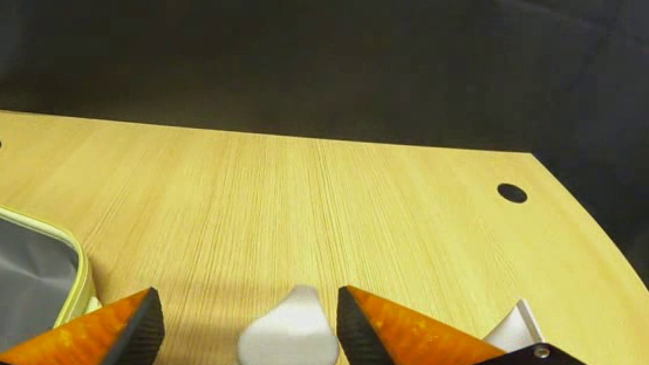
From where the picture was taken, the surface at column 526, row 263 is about 43 centimetres away.
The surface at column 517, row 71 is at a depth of 52 centimetres.
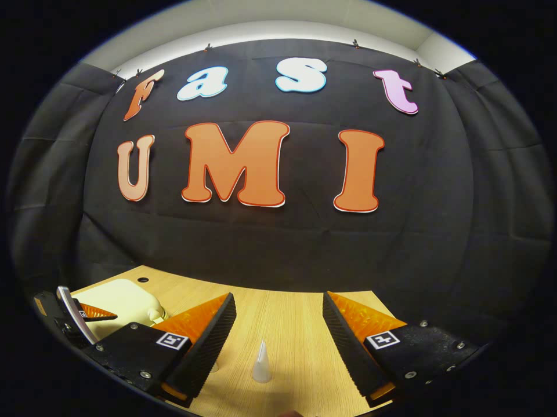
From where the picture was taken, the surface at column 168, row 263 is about 67 centimetres away.
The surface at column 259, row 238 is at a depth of 61 centimetres.
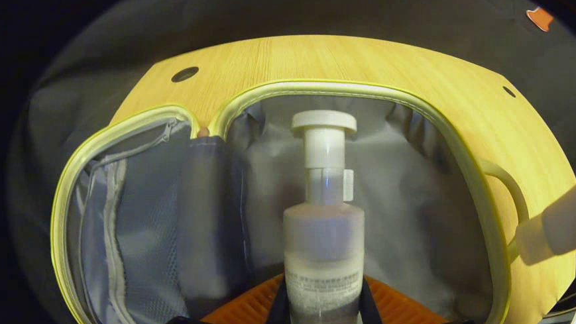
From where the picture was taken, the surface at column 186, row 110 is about 18 centimetres away.
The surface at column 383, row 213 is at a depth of 19 centimetres.
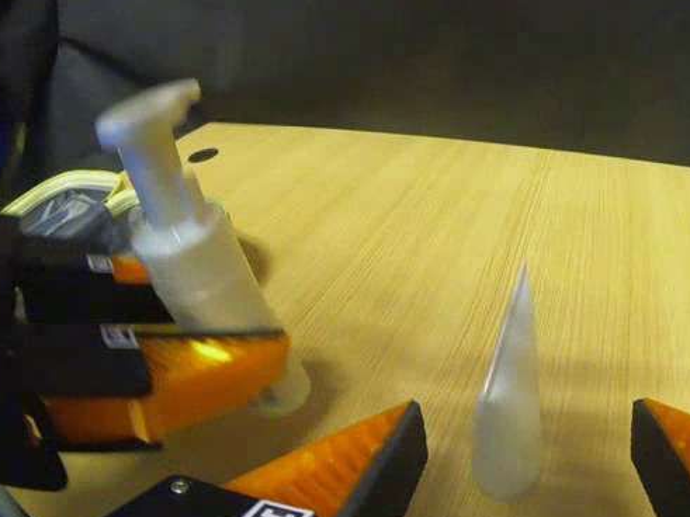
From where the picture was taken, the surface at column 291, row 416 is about 31 centimetres away.
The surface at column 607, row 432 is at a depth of 24 centimetres.
